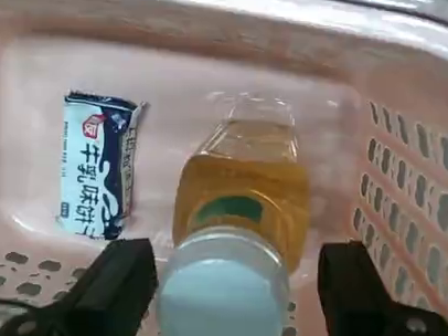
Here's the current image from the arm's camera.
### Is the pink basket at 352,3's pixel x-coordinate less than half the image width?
no

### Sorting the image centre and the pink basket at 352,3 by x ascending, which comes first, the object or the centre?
the centre

